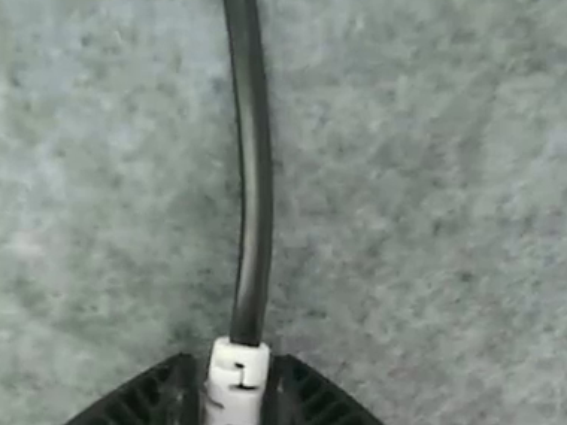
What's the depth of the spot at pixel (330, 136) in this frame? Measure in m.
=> Roughly 0.117 meters from the viewpoint.
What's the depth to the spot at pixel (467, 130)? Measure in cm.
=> 11.9 centimeters.
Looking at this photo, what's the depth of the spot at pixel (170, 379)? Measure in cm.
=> It's roughly 11.1 centimeters from the lens.
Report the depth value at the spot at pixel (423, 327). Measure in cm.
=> I'd estimate 12.6 centimeters.
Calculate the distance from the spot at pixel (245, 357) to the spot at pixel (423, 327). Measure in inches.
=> I'd say 1.4 inches.
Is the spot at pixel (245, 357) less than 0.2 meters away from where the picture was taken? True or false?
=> True
